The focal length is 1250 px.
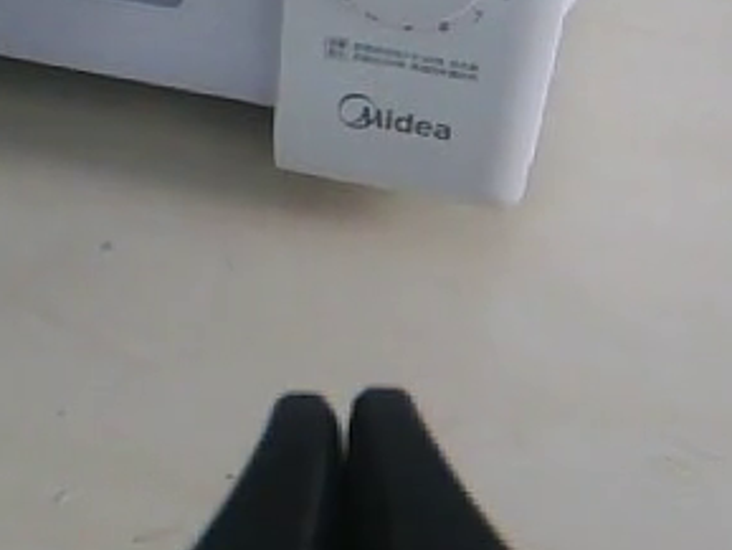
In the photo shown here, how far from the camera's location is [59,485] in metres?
0.343

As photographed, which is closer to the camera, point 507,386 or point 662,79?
point 507,386

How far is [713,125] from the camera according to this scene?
0.496 m

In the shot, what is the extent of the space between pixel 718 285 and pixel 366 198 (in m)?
0.124

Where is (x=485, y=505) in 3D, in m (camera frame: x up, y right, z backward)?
(-0.062, 0.032, -0.350)

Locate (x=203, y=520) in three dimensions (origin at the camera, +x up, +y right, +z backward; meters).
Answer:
(-0.064, -0.043, -0.339)

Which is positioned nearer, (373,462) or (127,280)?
(373,462)

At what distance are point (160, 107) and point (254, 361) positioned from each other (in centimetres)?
13.5

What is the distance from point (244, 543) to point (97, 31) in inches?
14.14

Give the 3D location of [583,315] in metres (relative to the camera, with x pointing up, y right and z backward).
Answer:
(-0.013, 0.071, -0.409)

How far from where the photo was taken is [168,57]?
0.422m

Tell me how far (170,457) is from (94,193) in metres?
0.119

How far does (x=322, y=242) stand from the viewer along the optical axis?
1.396 feet

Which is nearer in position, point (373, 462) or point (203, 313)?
point (373, 462)

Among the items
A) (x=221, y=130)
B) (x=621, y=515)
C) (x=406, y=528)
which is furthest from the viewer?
(x=221, y=130)

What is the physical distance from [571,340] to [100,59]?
0.188 metres

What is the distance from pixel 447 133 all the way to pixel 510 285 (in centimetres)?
6.0

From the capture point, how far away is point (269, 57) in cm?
40.6

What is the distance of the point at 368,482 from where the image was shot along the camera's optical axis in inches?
3.87

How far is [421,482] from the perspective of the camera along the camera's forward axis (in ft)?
0.324

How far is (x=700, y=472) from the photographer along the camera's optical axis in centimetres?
36.5

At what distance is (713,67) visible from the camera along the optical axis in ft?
1.735

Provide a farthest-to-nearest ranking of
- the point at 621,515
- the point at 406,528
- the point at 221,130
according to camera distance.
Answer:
the point at 221,130, the point at 621,515, the point at 406,528
